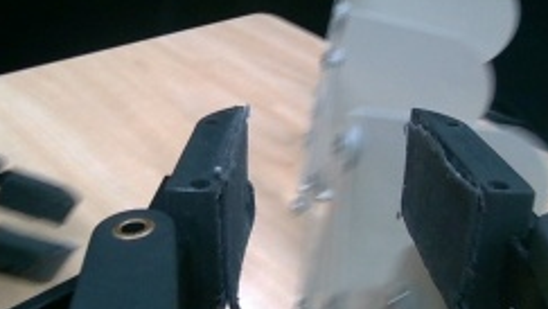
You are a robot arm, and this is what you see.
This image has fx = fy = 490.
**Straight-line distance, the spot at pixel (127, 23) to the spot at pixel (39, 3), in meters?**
0.262 m

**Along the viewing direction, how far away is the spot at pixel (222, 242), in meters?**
0.076 m

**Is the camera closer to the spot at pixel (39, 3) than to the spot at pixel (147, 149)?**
no

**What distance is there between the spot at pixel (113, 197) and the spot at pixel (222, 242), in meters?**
0.290 m

